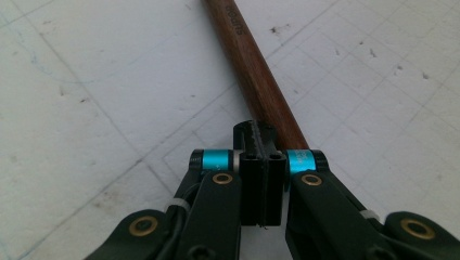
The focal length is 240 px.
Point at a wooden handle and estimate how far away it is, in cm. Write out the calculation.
Location: (255, 76)
Edges: (240, 82), (268, 68)
Span in the image = √((268 - 240)² + (82 - 68)²) = 31 px
True span ≈ 1.3 cm
Depth = focal length × true span / span in the image = 240 × 1.3 / 31 = 10.1 cm
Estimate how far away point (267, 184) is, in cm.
7.5
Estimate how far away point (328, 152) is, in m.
0.11
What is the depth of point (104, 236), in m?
0.10
